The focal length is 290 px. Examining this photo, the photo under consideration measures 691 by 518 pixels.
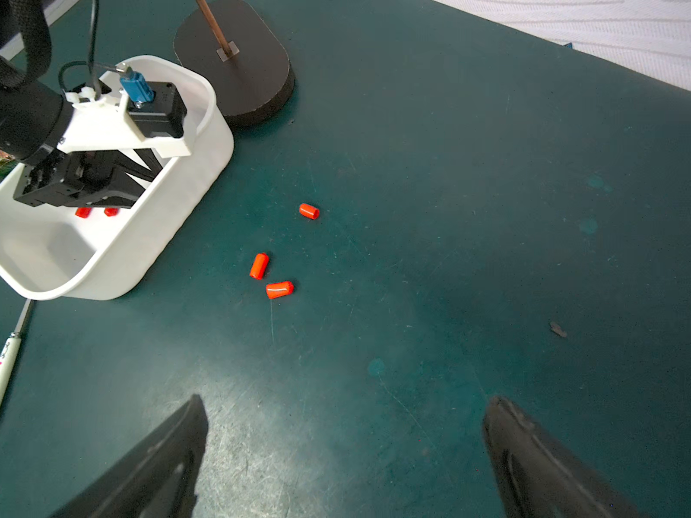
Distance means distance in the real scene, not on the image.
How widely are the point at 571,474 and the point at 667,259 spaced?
0.296m

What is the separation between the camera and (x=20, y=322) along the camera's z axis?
30.8cm

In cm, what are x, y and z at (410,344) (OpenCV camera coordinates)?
(5.7, 6.9, 25.7)

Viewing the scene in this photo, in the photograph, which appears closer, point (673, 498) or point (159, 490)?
point (159, 490)

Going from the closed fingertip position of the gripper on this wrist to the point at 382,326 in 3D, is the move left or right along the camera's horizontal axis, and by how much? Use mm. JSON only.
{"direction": "right", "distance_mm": 35}

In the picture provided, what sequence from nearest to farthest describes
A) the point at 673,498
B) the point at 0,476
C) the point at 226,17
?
the point at 673,498, the point at 0,476, the point at 226,17

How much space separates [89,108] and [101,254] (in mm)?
112

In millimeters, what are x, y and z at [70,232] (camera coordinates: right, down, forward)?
(-324, -29, 333)

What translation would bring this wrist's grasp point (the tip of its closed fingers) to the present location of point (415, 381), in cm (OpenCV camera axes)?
(6.0, 4.6, 15.1)

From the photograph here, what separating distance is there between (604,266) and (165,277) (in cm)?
42.3

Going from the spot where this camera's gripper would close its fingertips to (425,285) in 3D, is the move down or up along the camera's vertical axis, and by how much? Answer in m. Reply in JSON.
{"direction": "up", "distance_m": 0.027}

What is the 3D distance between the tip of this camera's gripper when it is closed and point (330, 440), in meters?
0.170

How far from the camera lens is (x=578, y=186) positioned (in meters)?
0.285

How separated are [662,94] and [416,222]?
0.287m

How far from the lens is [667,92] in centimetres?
30.7

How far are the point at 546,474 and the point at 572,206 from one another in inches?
11.18

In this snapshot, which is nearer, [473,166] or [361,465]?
[361,465]

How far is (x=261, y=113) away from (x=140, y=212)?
0.582 feet

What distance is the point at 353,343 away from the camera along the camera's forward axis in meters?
0.263

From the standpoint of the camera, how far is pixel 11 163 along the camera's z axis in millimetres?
354

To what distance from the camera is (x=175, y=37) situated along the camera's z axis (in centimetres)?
40.8

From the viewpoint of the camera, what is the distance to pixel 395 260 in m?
0.284

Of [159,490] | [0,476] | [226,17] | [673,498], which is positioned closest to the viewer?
[159,490]

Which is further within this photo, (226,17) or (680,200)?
(226,17)

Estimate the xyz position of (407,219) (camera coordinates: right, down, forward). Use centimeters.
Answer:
(6.2, -3.8, 29.6)

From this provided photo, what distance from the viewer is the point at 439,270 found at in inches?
10.84

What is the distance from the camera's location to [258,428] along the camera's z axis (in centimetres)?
24.9
